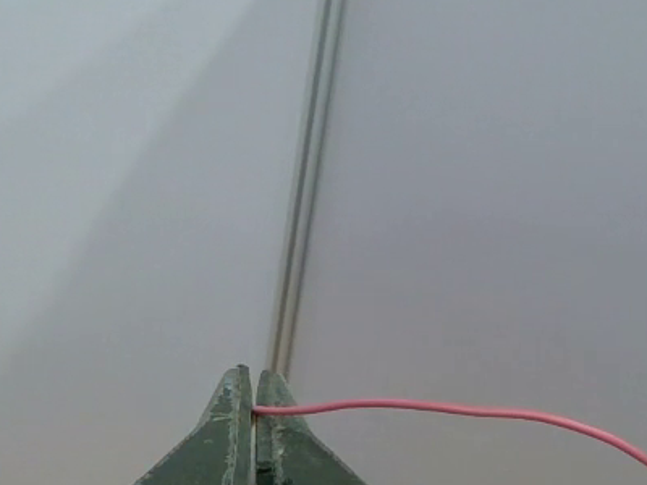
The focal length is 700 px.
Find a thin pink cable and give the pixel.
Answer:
(468, 411)

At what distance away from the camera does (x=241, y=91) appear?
2.790 ft

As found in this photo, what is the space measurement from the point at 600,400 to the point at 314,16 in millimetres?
619

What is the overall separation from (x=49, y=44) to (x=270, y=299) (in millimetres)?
545

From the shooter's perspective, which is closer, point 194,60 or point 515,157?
point 194,60

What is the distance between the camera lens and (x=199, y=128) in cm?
79.5

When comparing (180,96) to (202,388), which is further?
(202,388)

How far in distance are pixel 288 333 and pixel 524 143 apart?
0.436 metres

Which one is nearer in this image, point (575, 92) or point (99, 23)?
point (99, 23)

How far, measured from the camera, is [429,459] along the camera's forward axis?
1014 millimetres

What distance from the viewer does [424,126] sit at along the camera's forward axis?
3.098 ft

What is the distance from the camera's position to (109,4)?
0.633 m

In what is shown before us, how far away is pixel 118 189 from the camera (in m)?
0.700

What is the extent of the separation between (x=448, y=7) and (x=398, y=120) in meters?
0.149

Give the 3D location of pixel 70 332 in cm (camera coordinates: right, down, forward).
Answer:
(-25.5, 9.0, 67.9)

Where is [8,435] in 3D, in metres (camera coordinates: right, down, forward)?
(-0.303, 0.185, 0.634)

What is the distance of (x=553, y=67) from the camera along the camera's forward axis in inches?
34.13

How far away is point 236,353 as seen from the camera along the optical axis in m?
0.990
